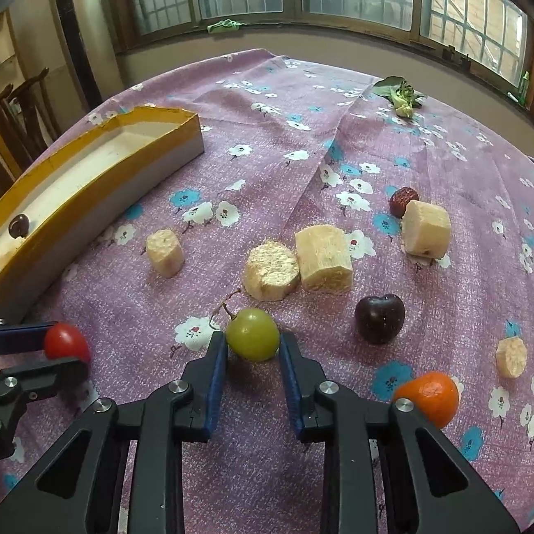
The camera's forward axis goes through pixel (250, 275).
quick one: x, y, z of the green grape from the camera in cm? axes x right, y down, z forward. (0.1, 2.7, 11.2)
